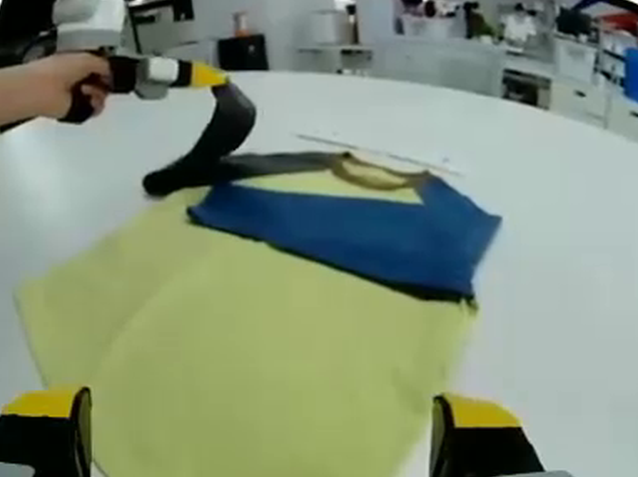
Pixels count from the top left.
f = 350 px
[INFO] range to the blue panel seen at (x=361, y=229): 33.9cm
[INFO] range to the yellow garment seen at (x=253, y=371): 21.3cm
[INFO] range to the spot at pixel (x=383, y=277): 28.1cm
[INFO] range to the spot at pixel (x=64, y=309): 24.8cm
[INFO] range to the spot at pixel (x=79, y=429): 7.0cm
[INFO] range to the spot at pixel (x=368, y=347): 22.8cm
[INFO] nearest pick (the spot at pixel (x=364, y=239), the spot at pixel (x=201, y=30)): the spot at pixel (x=364, y=239)
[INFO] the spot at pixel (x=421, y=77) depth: 104.1cm
